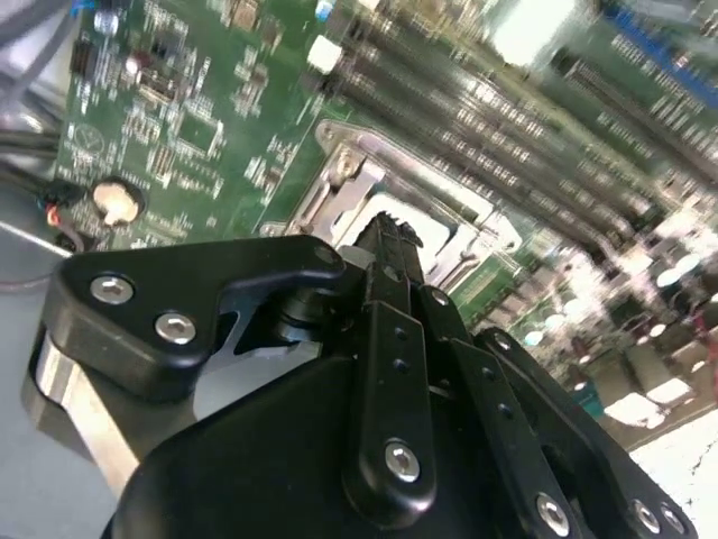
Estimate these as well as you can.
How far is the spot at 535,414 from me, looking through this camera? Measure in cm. ~9.9 cm
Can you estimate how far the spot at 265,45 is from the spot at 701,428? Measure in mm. ~250 mm
